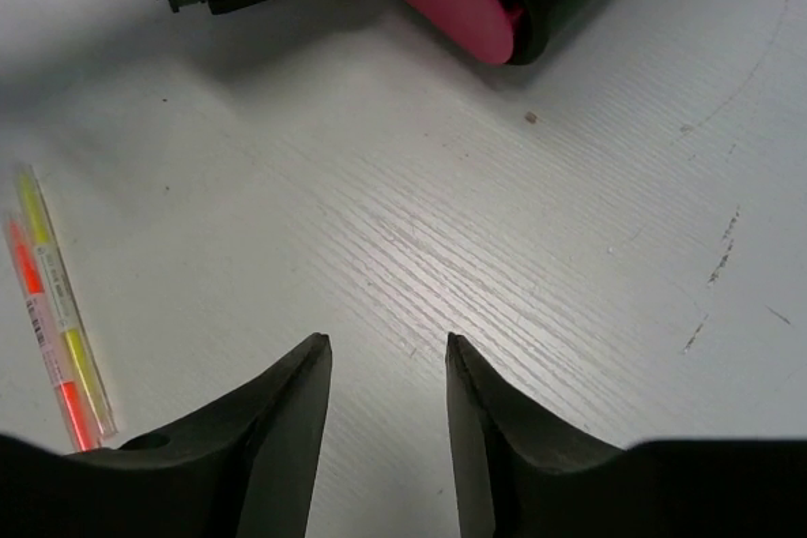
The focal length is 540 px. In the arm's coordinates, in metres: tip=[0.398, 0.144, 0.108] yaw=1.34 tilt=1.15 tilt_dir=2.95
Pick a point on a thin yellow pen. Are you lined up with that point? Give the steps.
Thin yellow pen: pixel (45, 245)
Spot straight below the gripper: (413, 379)
Offset right in the image ≈ -0.189 m
Offset up in the image ≈ 0.067 m
Image right, in the arm's axes = (cos(yaw), sin(yaw)) = (cos(1.34), sin(1.34)) = (0.229, 0.973)
Image up, in the arm's axes = (-sin(yaw), cos(yaw)) = (-0.973, 0.229)
Move = offset right × image right + offset up × image up = -0.189 × (0.229, 0.973) + 0.067 × (-0.973, 0.229) = (-0.108, -0.169) m
Goal = tip + move = (0.398, 0.144) + (-0.108, -0.169) = (0.290, -0.025) m
Length of the move = √((-0.108)² + (-0.169)²) = 0.201 m
Lined up (within 0.02 m)? 0.201 ≥ 0.02, so no
